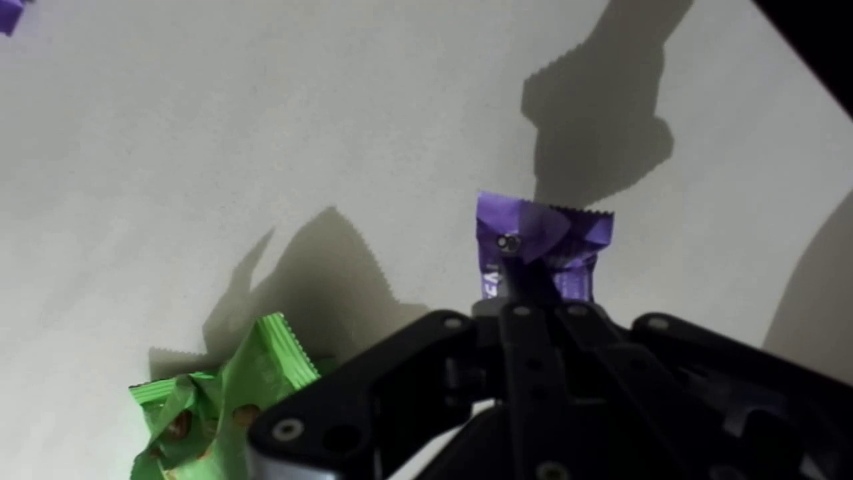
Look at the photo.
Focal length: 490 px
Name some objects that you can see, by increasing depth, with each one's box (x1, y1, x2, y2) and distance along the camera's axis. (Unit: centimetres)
- purple candy wrapper: [476, 192, 614, 301]; 16.6 cm
- green snack packet: [130, 313, 319, 480]; 19.8 cm

